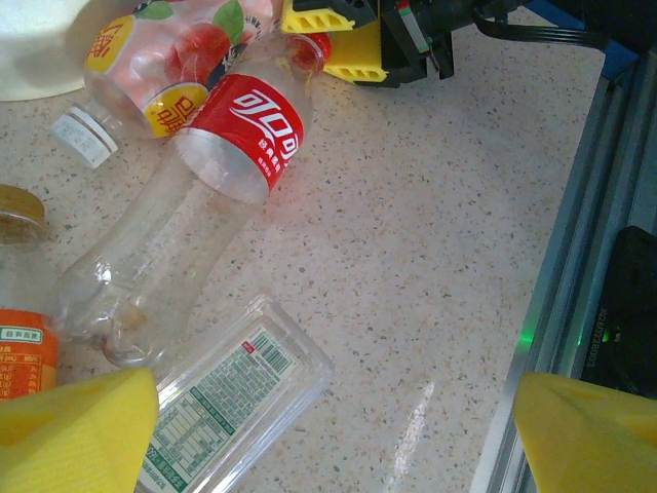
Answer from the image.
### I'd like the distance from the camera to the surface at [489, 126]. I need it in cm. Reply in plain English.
Approximately 32.8 cm.

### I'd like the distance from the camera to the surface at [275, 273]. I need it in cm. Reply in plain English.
Approximately 25.6 cm.

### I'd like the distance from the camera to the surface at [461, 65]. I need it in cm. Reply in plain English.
Approximately 34.4 cm.

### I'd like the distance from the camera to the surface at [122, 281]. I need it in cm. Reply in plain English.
Approximately 19.1 cm.

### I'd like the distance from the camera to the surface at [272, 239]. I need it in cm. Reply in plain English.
Approximately 26.2 cm.

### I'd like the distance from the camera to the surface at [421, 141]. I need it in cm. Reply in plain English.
Approximately 31.0 cm.

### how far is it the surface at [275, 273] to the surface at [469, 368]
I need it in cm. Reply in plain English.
The distance is about 14.1 cm.

